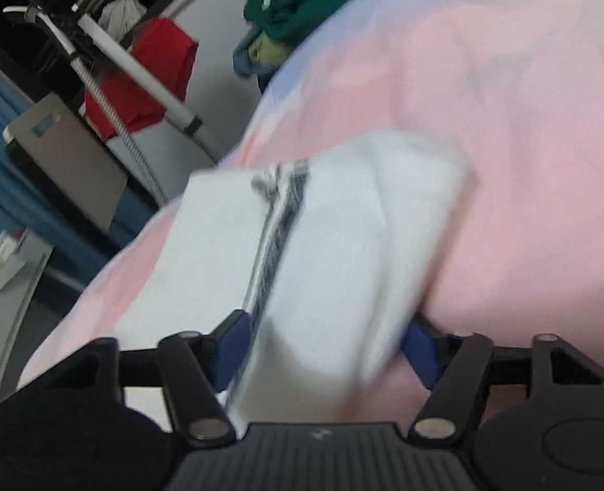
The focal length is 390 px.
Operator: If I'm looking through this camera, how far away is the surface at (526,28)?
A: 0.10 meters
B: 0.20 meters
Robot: B: 0.20 meters
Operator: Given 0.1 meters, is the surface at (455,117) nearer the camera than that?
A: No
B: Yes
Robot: A: No
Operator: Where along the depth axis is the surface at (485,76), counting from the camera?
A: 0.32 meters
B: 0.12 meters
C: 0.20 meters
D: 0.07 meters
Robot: C: 0.20 meters
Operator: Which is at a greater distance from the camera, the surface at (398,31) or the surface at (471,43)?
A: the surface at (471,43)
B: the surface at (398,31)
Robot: B: the surface at (398,31)
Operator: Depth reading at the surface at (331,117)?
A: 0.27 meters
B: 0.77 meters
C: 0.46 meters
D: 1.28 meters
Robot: A: 0.27 meters
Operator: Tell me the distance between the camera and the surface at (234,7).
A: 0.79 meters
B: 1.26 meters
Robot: B: 1.26 meters
